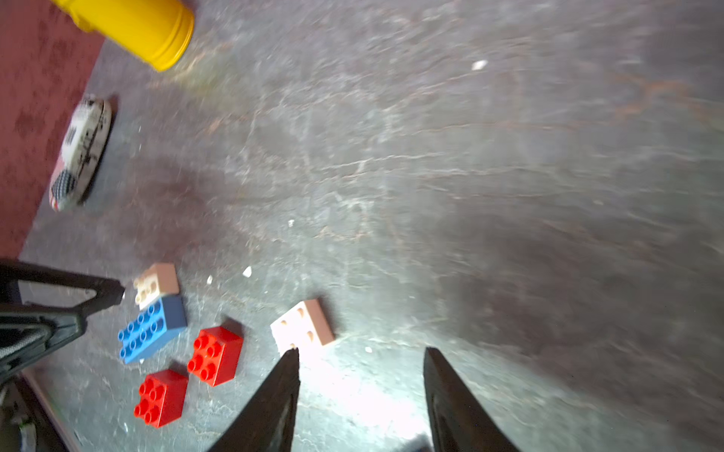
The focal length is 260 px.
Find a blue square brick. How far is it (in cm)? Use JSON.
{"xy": [159, 324], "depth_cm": 23.5}
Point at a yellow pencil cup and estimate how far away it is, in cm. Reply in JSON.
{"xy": [149, 27], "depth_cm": 31.1}
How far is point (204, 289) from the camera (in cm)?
24.8
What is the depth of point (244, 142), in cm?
26.5
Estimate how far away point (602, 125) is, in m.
0.146
